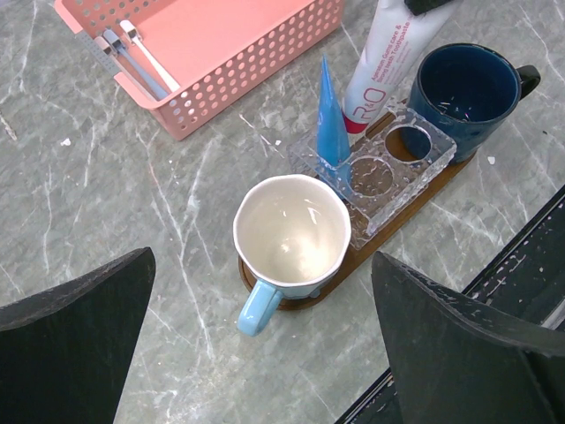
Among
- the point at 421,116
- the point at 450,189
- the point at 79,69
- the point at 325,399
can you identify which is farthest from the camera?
the point at 79,69

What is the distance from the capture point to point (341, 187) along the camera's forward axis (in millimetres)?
310

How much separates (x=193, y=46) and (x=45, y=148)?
0.23 metres

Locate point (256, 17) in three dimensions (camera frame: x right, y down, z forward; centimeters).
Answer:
(-3.6, -26.6, 51.9)

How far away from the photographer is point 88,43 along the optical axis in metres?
0.41

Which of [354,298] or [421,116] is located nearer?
[421,116]

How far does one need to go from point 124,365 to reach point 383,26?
0.22 metres

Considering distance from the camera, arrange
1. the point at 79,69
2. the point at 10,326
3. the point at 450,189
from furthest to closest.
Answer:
1. the point at 79,69
2. the point at 450,189
3. the point at 10,326

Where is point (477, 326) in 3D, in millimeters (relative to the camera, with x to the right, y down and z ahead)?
(40, 23, 77)

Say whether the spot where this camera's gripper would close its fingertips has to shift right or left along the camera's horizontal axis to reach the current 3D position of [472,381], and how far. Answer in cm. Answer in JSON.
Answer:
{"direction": "right", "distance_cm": 4.5}

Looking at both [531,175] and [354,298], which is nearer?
[354,298]

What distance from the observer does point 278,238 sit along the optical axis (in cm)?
34.5

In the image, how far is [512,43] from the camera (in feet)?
1.62

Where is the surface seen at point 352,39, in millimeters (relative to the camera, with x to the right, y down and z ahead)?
(92, -227, 503)

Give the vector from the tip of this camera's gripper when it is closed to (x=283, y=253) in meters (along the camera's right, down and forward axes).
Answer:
(0.009, 0.020, 0.213)

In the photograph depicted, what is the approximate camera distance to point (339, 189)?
1.016 feet

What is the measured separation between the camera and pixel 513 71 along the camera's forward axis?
1.115ft

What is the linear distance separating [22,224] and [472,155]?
0.50 meters

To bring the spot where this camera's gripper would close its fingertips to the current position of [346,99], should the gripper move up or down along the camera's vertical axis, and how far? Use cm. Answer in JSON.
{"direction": "up", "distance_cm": 10.6}

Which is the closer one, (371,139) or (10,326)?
(10,326)

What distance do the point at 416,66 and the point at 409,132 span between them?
0.692ft

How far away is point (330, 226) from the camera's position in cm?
29.3

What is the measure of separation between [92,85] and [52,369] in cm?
49.5

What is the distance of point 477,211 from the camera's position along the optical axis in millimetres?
414

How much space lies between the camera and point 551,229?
0.40 meters

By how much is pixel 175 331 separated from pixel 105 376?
0.936ft

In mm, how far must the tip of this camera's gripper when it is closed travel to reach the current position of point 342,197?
171
